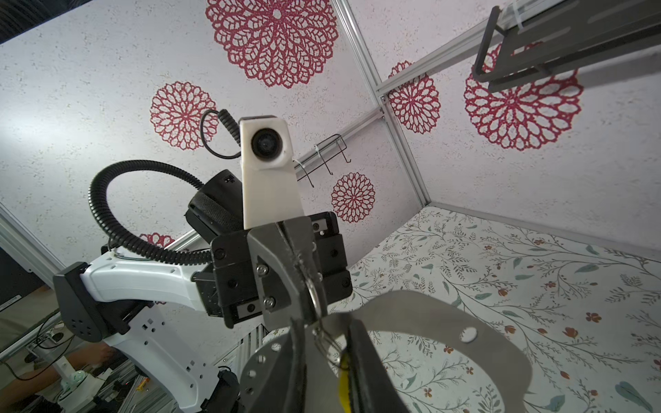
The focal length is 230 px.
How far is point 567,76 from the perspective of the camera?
37.7 cm

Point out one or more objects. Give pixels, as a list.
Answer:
- yellow tag (343, 379)
- thin silver split ring (327, 341)

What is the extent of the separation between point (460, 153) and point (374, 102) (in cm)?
32.5

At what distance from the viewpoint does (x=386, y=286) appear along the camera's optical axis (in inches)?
24.51

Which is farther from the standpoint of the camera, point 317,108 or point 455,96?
point 317,108

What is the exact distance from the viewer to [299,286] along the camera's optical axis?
0.346 ft

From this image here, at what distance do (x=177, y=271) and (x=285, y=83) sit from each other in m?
0.593

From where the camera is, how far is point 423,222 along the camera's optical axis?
0.770 metres

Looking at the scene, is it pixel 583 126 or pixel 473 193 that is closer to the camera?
pixel 583 126

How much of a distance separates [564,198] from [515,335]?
293 mm

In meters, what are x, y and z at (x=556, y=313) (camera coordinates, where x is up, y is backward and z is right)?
(-0.171, -0.375, 0.371)

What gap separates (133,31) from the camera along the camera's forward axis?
0.579m

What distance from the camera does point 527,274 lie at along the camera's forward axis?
0.451m

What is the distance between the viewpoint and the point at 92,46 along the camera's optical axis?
561 mm

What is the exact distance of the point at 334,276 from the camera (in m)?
0.186

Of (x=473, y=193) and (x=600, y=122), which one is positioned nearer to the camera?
(x=600, y=122)

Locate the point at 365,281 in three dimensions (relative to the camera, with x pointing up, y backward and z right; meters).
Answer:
(-0.221, -0.683, 0.108)

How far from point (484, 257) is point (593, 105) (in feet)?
1.046
